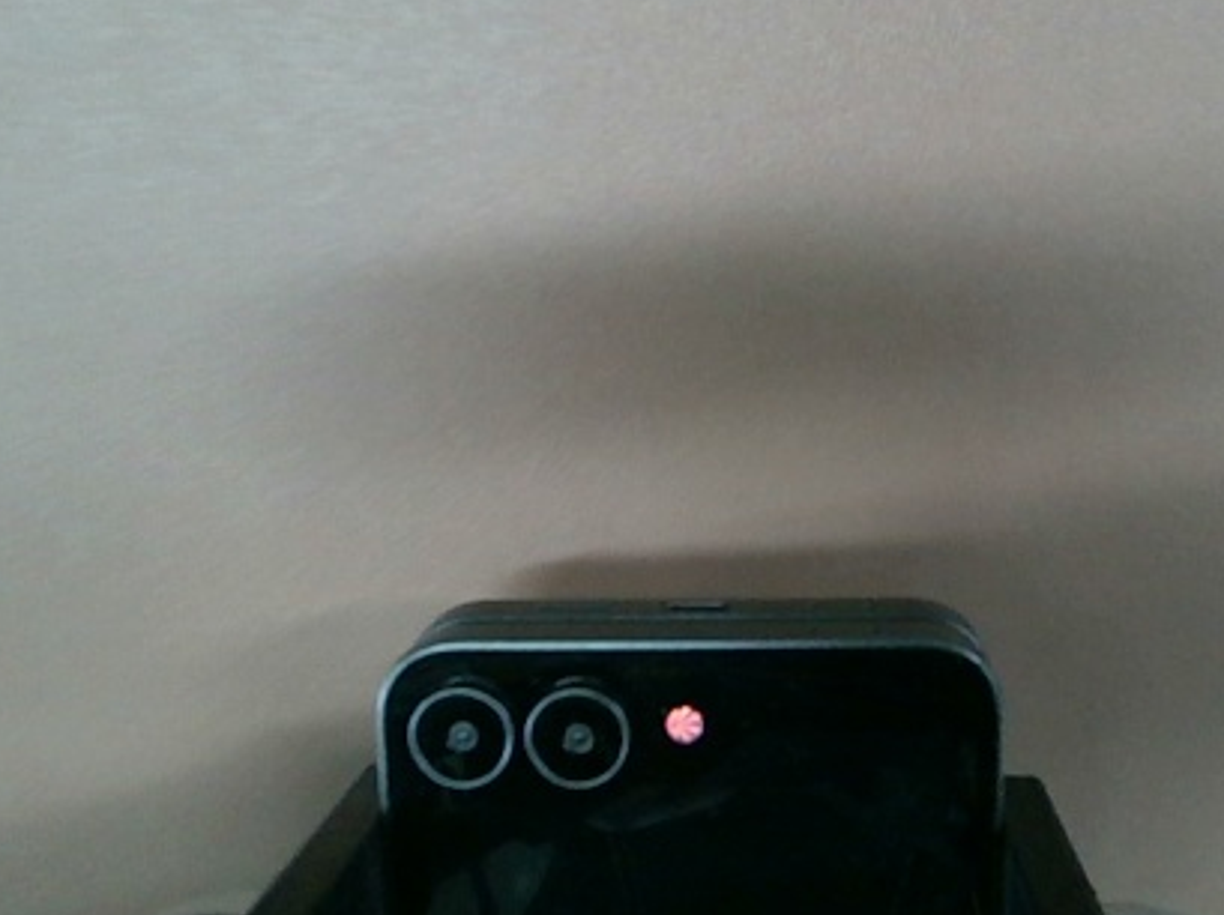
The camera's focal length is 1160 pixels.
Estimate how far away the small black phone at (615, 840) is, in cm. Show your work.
Real size ≈ 7.2 cm
Endpoints: (390, 840), (995, 840)
Apparent size = 995 − 390 = 605 px
Distance from the camera = focal length × real size / apparent size = 1160 × 7.2 / 605 = 13.8 cm
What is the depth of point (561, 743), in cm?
13.7
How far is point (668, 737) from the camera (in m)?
0.138
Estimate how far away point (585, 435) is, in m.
0.170
